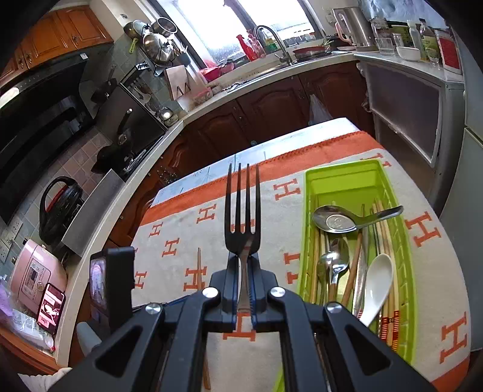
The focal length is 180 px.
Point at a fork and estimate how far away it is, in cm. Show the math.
Pixel: (244, 244)
Edge pixels: (225, 237), (260, 237)
Size in the image = 260 - 225 = 35 px
Actual size ≈ 2.3 cm
Depth = focal length · actual size / size in the image = 180 · 2.3 / 35 = 11.8 cm
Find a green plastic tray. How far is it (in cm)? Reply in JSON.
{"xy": [353, 184], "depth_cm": 23.9}
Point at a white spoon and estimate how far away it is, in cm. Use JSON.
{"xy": [379, 276], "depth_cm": 13.8}
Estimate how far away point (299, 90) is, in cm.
79.6
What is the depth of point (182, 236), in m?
0.375
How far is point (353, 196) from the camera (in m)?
0.235
